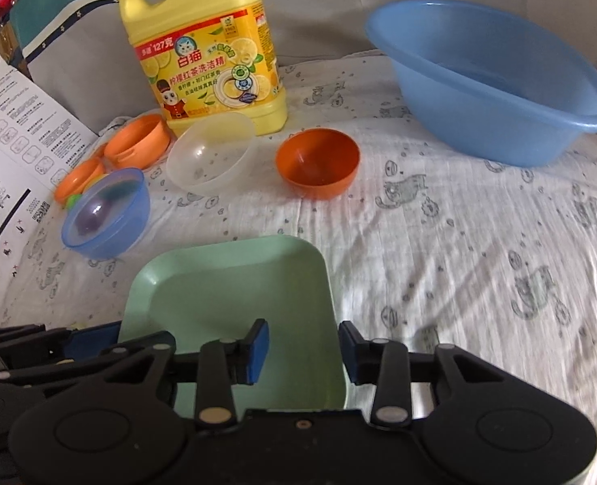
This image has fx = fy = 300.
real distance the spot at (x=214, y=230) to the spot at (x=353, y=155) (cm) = 12.9
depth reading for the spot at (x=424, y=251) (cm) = 20.0
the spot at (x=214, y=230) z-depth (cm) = 24.7
